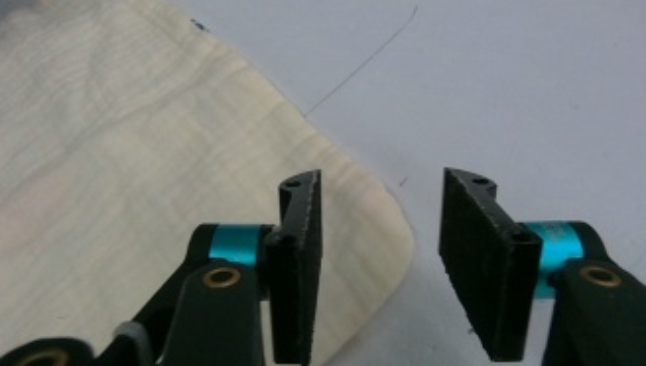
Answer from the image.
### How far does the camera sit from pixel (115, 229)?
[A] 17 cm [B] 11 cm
[A]

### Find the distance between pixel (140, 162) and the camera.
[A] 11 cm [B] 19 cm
[B]

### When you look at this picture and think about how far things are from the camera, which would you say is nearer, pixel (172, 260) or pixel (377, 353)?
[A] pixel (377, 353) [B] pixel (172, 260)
[A]

